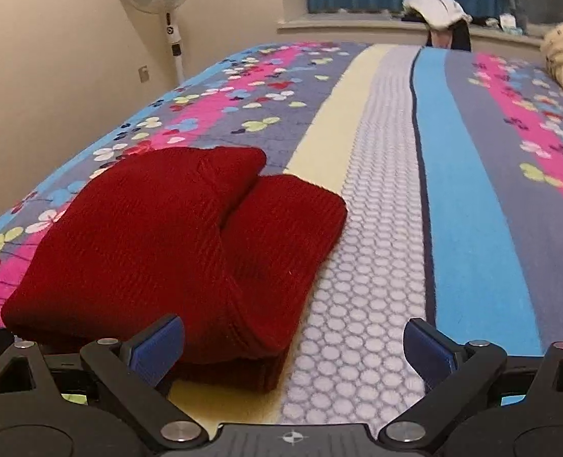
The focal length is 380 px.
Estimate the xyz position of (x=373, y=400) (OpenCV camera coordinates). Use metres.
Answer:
(0.065, 0.123, 0.248)

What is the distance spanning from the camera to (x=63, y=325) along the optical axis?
24.9cm

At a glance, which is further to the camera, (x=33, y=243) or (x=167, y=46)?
(x=167, y=46)

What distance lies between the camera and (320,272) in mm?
362

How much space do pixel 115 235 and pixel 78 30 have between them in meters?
1.759

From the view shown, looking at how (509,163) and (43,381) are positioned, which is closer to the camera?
(43,381)

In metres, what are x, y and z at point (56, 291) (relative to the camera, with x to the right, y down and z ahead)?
(-0.174, 0.048, 0.258)

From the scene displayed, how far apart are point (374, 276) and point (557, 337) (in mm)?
185

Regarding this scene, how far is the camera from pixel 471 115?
72.0cm

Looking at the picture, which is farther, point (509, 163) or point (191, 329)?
point (509, 163)

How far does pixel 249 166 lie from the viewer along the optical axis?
408mm

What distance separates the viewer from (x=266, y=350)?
223mm

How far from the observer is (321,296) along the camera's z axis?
0.337 meters

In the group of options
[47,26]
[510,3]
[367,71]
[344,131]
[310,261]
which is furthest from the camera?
[510,3]

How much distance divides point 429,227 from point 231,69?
0.983m

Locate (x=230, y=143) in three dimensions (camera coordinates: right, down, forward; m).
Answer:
(-0.090, -0.149, 0.657)

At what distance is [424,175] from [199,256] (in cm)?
37.1

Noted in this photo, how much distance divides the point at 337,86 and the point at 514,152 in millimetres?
489

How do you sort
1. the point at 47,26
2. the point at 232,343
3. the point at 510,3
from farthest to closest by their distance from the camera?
the point at 510,3
the point at 47,26
the point at 232,343

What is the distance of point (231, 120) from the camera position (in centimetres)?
75.9

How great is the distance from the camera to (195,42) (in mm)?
2065

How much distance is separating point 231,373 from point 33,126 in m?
1.602

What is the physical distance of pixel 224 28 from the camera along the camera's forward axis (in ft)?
6.575
